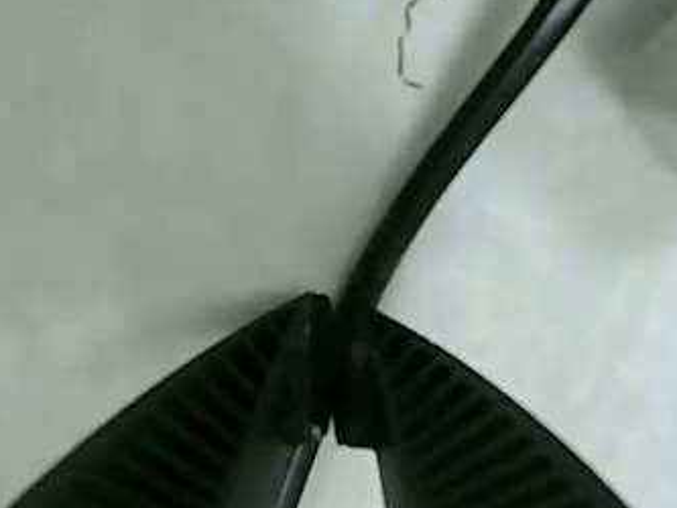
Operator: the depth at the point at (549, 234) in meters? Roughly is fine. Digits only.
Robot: 0.12
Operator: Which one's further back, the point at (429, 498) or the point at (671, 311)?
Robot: point at (671, 311)
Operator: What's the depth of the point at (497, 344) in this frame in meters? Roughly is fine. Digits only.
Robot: 0.12
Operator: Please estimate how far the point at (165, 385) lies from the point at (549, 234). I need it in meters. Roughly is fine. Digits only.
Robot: 0.05
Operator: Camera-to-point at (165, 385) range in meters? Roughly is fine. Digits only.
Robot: 0.11
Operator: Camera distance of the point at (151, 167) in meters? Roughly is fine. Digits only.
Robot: 0.11
